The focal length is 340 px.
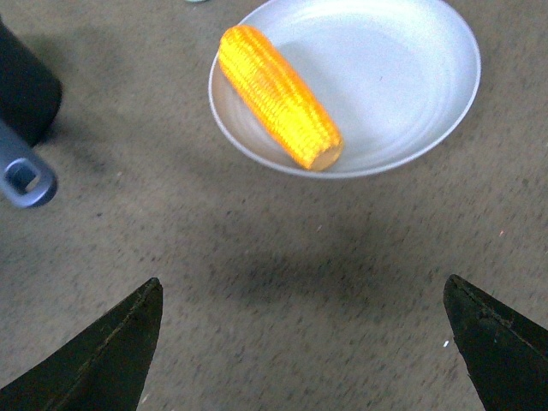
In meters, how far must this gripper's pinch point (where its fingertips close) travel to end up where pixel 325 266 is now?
0.150

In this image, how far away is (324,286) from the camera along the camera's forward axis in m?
0.240

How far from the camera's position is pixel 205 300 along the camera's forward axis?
0.820 feet

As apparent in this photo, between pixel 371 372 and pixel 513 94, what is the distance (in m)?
0.250

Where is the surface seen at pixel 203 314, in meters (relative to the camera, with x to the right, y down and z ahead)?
(-0.051, 0.076, 0.246)

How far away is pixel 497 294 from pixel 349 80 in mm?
208

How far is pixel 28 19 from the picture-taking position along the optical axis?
0.457 metres

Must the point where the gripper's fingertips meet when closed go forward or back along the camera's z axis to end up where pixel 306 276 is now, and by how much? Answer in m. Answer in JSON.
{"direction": "forward", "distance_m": 0.145}

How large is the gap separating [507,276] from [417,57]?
201mm

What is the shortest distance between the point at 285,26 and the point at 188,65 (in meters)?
0.109

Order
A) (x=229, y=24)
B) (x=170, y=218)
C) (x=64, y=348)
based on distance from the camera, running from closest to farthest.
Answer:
(x=64, y=348) → (x=170, y=218) → (x=229, y=24)

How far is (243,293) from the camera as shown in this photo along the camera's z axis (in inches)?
9.75

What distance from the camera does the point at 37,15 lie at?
45.6 cm

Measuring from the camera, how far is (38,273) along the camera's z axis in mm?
283

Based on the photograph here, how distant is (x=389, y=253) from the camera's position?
0.242 m

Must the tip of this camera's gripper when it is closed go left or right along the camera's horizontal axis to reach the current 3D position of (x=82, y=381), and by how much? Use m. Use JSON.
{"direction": "left", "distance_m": 0.044}

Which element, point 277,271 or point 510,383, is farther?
point 277,271

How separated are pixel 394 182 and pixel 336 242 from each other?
0.067 metres

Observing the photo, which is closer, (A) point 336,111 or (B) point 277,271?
(B) point 277,271

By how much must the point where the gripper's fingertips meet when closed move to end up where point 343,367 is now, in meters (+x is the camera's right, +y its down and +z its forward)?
(0.037, 0.079, 0.117)

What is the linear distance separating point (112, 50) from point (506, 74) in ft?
1.342

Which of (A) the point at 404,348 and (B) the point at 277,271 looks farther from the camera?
(B) the point at 277,271

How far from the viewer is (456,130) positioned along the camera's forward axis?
274 mm

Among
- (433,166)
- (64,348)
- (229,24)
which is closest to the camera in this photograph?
(64,348)

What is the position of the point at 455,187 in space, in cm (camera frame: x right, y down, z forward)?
(13.6, -1.7, 25.4)

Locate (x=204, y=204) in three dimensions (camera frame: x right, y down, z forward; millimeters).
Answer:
(-58, -4, 284)

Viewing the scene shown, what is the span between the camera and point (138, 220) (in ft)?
0.946
